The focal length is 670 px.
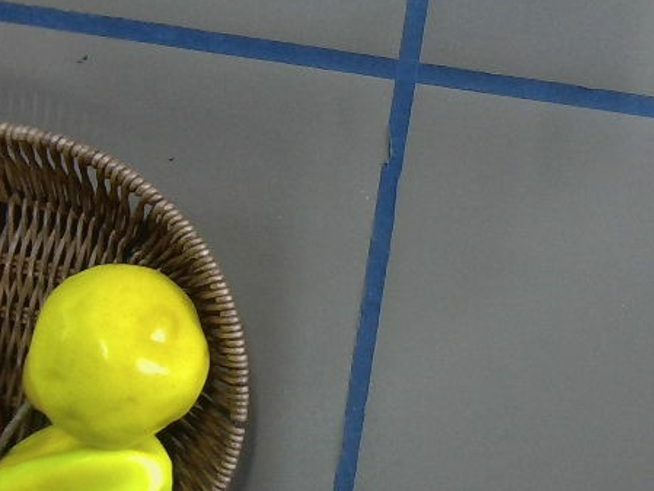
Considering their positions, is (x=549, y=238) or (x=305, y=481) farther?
(x=305, y=481)

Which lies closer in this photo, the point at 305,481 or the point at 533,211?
the point at 533,211

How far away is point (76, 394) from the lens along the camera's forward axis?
269mm

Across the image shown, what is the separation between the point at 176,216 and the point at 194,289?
35 millimetres

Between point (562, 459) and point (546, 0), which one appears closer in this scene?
point (546, 0)

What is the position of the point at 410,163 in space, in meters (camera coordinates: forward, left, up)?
(0.331, -0.041, 0.041)

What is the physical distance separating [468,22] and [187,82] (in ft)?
0.463

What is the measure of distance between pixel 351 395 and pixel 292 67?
0.167m

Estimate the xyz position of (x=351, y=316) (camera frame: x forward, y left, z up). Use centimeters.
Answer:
(34.1, -1.3, -3.6)

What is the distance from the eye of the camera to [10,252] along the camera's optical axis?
1.119 ft

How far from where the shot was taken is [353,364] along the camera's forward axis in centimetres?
34.3

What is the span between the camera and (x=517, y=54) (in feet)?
1.053

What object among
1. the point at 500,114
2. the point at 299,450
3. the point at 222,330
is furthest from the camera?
the point at 299,450

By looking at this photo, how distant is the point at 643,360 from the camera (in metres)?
0.331

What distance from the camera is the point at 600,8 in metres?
0.316

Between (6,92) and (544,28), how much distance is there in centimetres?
26.7

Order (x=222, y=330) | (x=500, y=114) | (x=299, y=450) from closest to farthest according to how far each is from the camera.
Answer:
(x=222, y=330) < (x=500, y=114) < (x=299, y=450)

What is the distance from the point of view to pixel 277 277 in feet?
1.121

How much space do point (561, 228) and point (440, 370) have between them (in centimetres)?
9.4

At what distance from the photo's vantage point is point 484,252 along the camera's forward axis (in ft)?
1.091

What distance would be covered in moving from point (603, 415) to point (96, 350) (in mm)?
243

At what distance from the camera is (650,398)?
333 millimetres

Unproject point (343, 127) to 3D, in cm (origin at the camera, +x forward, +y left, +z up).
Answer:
(33.2, -0.8, 5.8)
